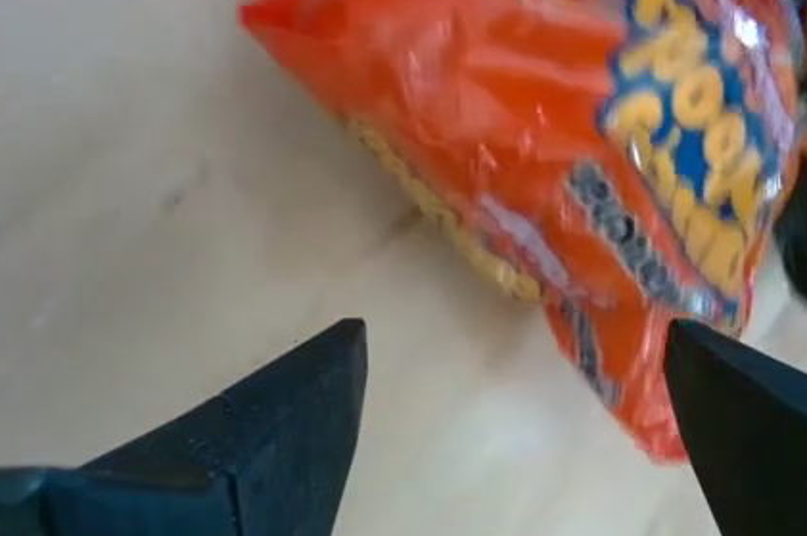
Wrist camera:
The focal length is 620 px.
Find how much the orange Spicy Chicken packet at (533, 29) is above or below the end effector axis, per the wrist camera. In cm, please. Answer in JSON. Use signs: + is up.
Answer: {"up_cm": 5.2}
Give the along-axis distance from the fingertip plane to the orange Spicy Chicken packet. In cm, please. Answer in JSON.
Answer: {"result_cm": 1.7}
